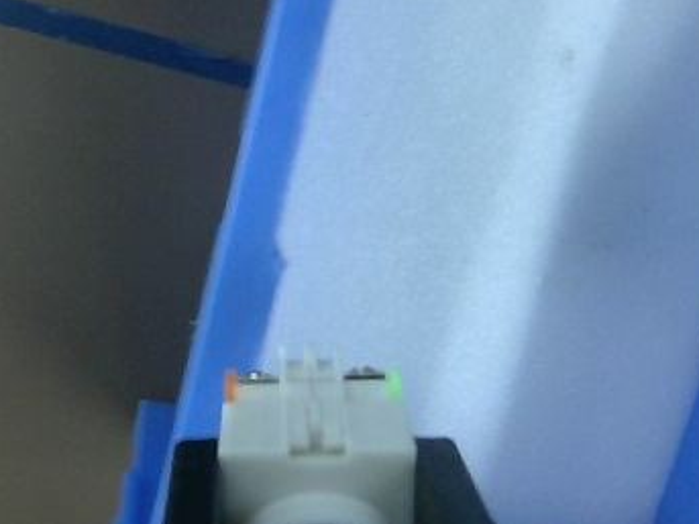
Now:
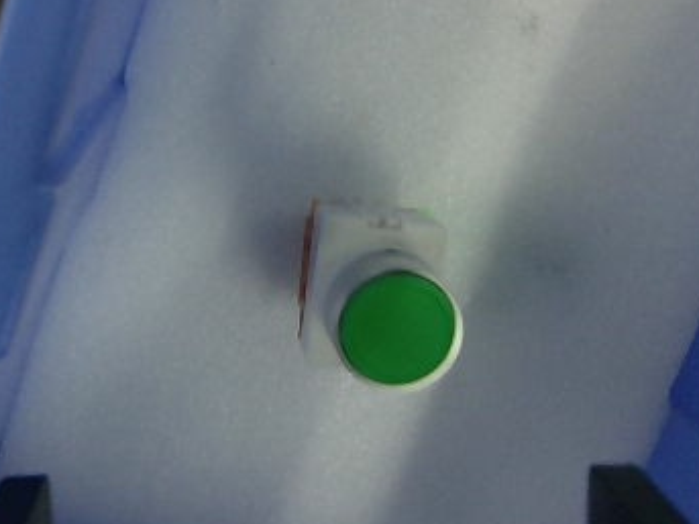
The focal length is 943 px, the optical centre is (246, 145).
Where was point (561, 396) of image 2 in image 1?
[622, 348]
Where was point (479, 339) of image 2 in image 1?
[555, 312]
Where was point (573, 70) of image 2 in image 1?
[604, 88]
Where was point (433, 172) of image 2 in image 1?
[502, 184]
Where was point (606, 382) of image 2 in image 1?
[656, 332]
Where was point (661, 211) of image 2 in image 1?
[685, 190]
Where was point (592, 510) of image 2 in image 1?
on the gripper
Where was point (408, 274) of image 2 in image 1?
moved
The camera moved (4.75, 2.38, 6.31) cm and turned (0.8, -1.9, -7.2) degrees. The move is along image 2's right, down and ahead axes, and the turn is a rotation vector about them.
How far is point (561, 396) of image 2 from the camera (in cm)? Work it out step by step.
Match in image 1: (622, 348)
Lens distortion: small
With the camera's turn undone = (622, 348) rotated by (-0.8, 1.9, 7.2) degrees = (630, 413)
Shift in x = 630 - 561 = 69 px
Pixels from centre = 630 - 246 = 384 px
Depth = (focal length * move right - pixels from centre * move ahead) / shift = (943 * 4.75 - 384 * 6.31) / 69 = (4479.25 - 2423.04) / 69 = 2056.21 / 69 = 29.8 cm
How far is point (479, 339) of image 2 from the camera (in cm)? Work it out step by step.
Match in image 1: (555, 312)
Lens distortion: small
With the camera's turn undone = (555, 312) rotated by (-0.8, 1.9, 7.2) degrees = (566, 367)
Shift in x = 566 - 479 = 87 px
Pixels from centre = 566 - 246 = 320 px
Depth = (focal length * move right - pixels from centre * move ahead) / shift = (943 * 4.75 - 320 * 6.31) / 87 = (4479.25 - 2019.2) / 87 = 2460.05 / 87 = 28.3 cm
